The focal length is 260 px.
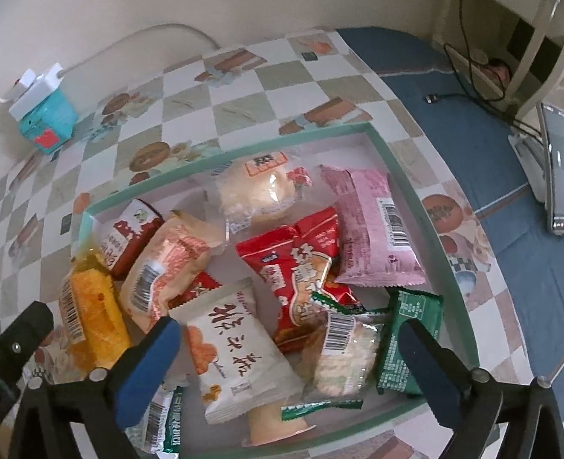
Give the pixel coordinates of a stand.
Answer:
(532, 163)

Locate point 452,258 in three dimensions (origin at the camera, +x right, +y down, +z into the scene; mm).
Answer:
(152, 24, 197)

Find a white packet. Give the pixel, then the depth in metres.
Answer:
(231,347), 0.152 metres

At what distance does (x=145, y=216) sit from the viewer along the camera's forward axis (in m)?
0.201

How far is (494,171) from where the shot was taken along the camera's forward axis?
0.232 m

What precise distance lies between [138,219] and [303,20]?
1.378 feet

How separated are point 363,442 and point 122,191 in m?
0.298

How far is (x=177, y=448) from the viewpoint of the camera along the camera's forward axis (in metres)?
0.129

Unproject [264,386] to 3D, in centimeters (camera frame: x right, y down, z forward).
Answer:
(-1.2, 9.8, 14.3)

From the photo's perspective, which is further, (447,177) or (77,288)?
(447,177)

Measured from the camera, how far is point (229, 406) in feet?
0.431

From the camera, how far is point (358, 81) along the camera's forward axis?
295 millimetres

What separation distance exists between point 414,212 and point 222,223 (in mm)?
152

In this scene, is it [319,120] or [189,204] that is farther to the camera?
[319,120]

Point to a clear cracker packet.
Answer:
[346, 351]

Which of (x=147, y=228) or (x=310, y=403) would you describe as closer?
(x=310, y=403)

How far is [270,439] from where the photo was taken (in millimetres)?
125

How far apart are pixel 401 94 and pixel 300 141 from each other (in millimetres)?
178

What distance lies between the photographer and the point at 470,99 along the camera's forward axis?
286 mm

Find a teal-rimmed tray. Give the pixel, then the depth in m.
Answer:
(240, 150), 0.221 m

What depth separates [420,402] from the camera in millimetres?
134
